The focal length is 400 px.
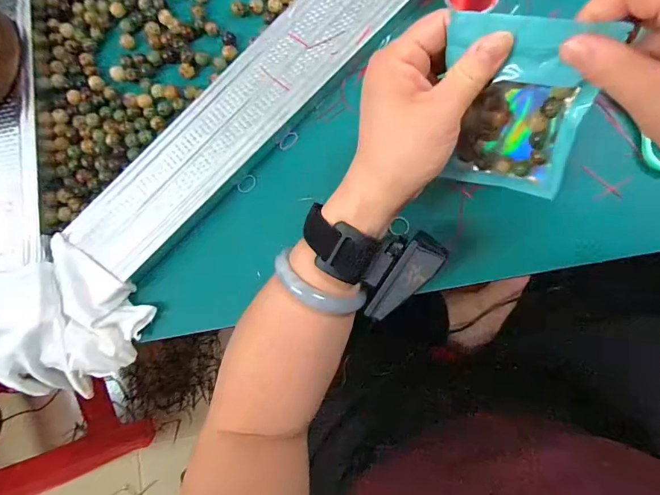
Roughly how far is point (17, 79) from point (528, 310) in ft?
1.966

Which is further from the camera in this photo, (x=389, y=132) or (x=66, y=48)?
(x=66, y=48)

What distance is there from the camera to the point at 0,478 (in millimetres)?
946

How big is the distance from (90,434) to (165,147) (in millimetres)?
1085

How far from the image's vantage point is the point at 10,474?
0.956m

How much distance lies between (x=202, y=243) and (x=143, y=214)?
0.053 metres

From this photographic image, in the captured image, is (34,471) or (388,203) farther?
(34,471)

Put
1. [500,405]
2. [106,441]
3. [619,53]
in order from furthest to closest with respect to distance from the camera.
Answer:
[106,441]
[500,405]
[619,53]

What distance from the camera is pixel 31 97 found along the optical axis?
0.369 metres

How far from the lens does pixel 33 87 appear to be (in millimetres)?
372

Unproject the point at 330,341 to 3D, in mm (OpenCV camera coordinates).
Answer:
(1, 71, 301)

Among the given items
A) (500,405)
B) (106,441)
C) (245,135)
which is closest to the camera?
(245,135)

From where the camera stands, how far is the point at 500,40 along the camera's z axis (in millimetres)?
208

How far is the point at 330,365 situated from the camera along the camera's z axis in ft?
1.013

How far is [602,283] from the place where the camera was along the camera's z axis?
1.549ft

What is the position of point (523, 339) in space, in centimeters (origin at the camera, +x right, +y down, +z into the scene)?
(25.6, 12.2, 51.1)

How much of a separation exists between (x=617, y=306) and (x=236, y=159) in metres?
0.468

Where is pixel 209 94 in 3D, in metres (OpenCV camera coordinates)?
(-0.103, -0.132, 0.351)

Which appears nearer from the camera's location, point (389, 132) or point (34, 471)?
point (389, 132)

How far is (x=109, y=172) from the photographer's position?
0.368m

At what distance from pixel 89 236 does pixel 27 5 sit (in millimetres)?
224

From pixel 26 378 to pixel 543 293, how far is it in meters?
0.576

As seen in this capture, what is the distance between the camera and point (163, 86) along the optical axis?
366 millimetres
